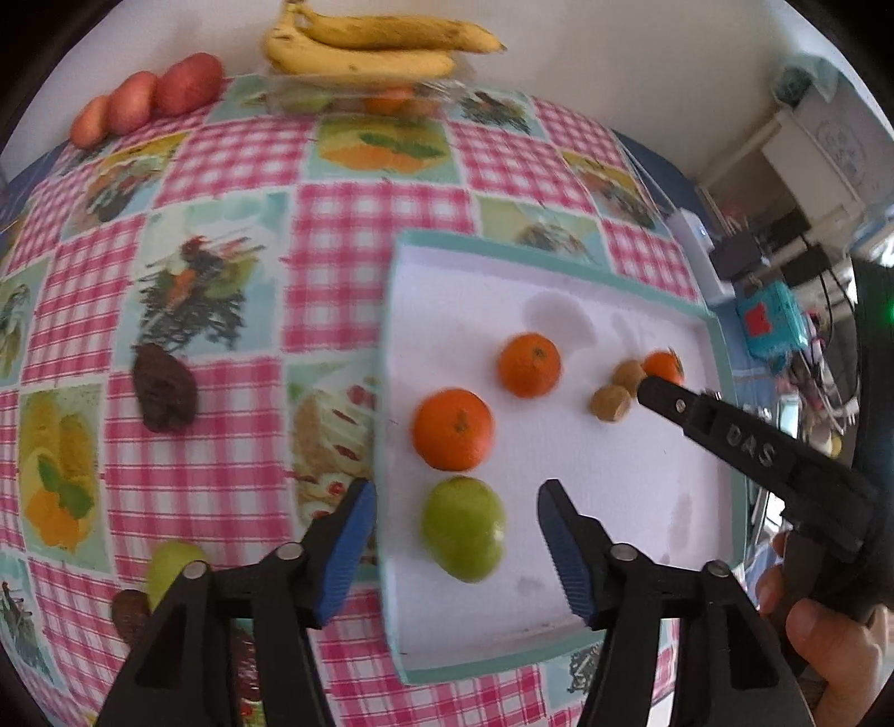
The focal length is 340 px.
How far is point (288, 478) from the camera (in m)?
0.154
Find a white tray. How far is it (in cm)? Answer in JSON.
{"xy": [461, 296], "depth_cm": 20.4}
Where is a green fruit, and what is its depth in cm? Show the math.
Position in the image: (464, 518)
Opposite edges: (421, 526), (504, 531)
Span in pixels = sqrt((504 - 421)^2 + (531 - 526)^2) = 83 px
Real span ≈ 3.7 cm
Distance from the camera = focal length * real span / span in pixels = 340 * 3.7 / 83 = 15.2 cm
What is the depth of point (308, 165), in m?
0.195
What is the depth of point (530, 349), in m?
0.175
